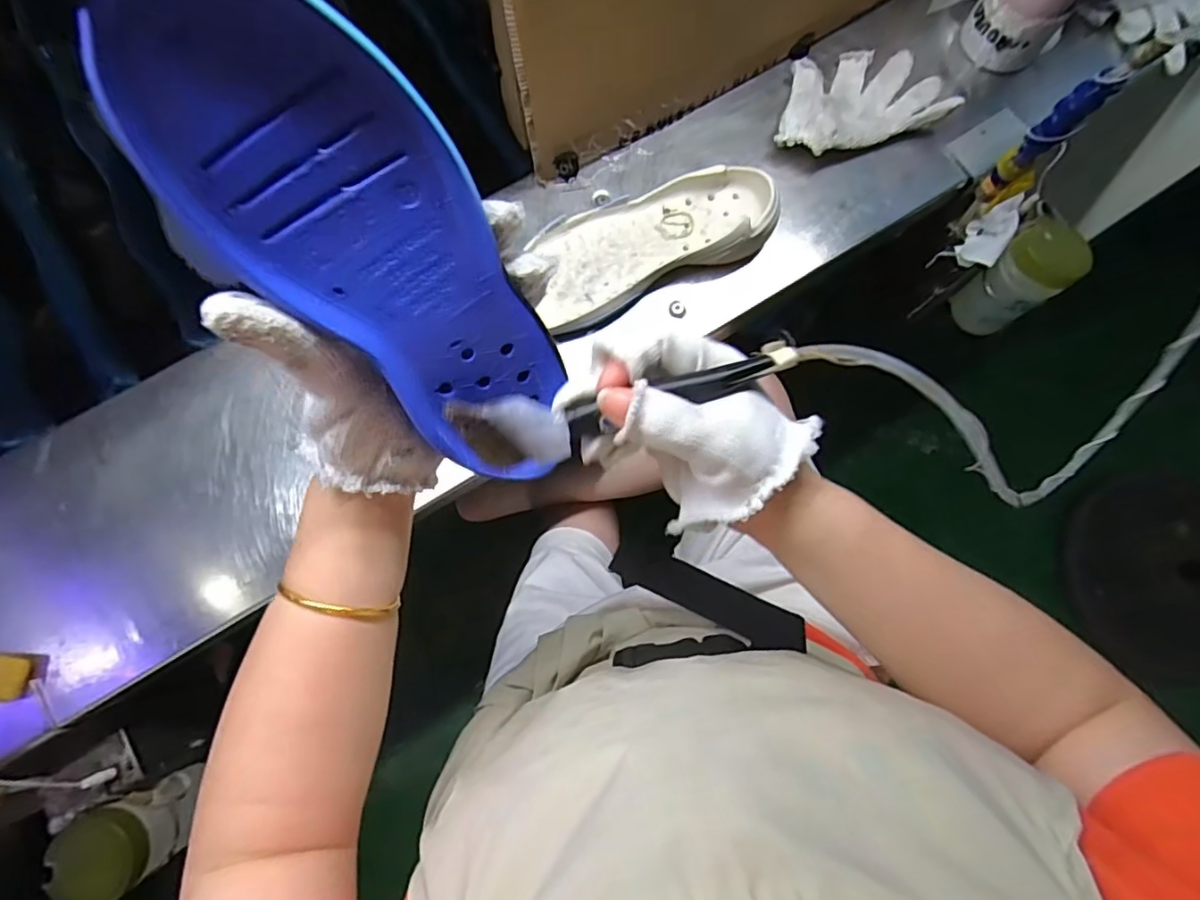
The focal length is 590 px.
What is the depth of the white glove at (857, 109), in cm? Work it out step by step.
Edges: (778, 122), (964, 98)
Real span ~ 19.1 cm
Apparent span = sqrt((964 - 778)**2 + (122 - 98)**2) = 188 px
Depth = focal length * real span / apparent span = 590 * 19.1 / 188 = 59.9 cm
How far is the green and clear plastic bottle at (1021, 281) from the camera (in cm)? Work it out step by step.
Edges: (968, 333), (1075, 228)
Real span ~ 17.1 cm
Apparent span = sqrt((1075 - 968)**2 + (333 - 228)**2) = 150 px
Depth = focal length * real span / apparent span = 590 * 17.1 / 150 = 67.3 cm
